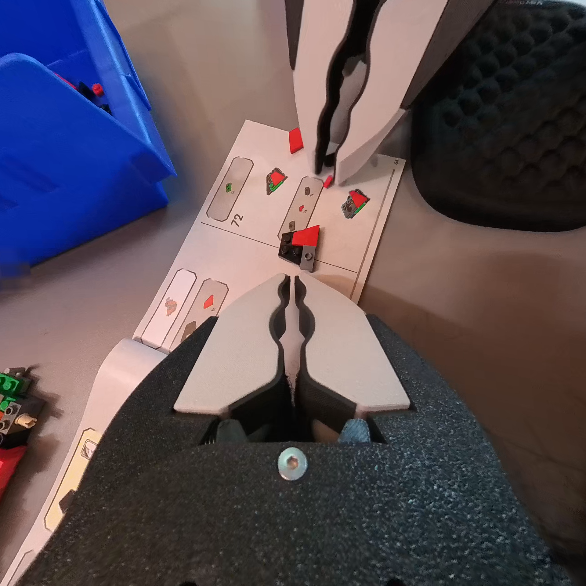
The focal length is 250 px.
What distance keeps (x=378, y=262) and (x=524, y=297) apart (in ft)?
0.284

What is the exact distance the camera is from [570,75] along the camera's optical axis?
160mm

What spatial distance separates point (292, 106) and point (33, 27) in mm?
221

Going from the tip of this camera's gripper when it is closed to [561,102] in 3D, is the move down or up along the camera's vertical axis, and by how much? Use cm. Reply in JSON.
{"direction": "up", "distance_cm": 11.3}

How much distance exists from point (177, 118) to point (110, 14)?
0.535 feet

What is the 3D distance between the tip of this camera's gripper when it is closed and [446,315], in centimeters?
9.6

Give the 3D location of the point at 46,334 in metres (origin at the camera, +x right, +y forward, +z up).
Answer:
(-0.167, 0.167, -0.028)

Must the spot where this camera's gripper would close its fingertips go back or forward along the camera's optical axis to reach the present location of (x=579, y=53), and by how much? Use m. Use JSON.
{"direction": "forward", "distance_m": 0.019}

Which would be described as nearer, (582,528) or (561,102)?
(582,528)

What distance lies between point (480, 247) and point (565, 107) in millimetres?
102

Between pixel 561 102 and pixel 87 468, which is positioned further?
pixel 561 102

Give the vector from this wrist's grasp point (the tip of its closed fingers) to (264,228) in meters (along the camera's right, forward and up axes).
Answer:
(-0.020, 0.028, 0.037)

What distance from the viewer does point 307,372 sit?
7.3cm

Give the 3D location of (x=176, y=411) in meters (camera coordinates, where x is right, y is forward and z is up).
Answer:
(-0.030, 0.064, -0.031)

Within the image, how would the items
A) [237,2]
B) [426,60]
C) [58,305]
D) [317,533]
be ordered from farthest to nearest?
[237,2] > [58,305] > [426,60] > [317,533]

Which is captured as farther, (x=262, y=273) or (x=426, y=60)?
(x=262, y=273)

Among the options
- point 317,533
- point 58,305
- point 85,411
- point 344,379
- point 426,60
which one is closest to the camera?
point 317,533

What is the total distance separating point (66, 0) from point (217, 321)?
0.998ft

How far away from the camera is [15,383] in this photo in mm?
151

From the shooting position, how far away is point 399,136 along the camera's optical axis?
0.598 ft

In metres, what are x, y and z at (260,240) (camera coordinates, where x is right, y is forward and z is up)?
(-0.023, 0.171, 0.037)

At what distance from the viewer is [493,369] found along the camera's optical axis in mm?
139

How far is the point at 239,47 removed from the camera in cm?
21.9

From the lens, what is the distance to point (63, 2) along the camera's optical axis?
196 millimetres

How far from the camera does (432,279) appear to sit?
0.508 feet

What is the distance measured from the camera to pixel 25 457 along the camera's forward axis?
0.484 ft

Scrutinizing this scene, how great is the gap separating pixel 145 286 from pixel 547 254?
0.261m
